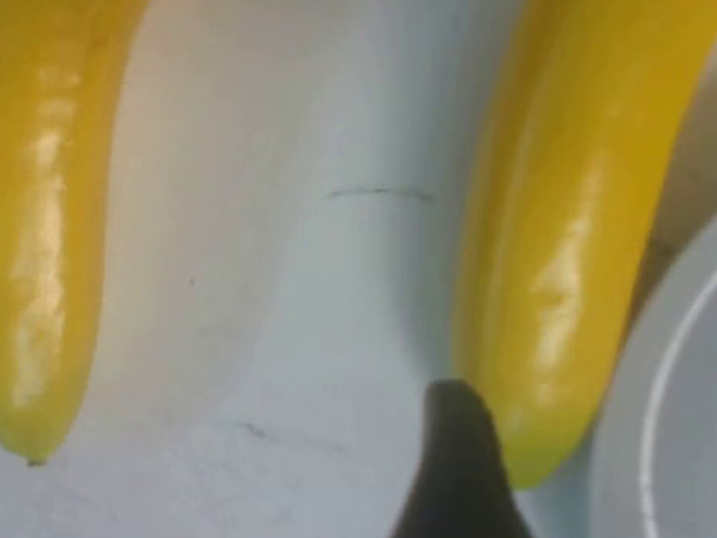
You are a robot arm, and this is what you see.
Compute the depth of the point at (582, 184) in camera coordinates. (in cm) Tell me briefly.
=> The distance from the camera to the point at (582, 184) is 18.5 cm.
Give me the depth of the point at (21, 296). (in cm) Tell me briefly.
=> The camera sees the point at (21, 296) at a depth of 20.3 cm.
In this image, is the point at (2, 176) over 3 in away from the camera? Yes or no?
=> yes
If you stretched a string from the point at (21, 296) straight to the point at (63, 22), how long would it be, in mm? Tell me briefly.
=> The distance from the point at (21, 296) to the point at (63, 22) is 59 mm.
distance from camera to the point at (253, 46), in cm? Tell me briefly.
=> From where the picture was taken, the point at (253, 46) is about 22.1 cm away.
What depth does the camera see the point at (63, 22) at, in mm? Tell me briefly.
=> The point at (63, 22) appears at a camera distance of 189 mm.
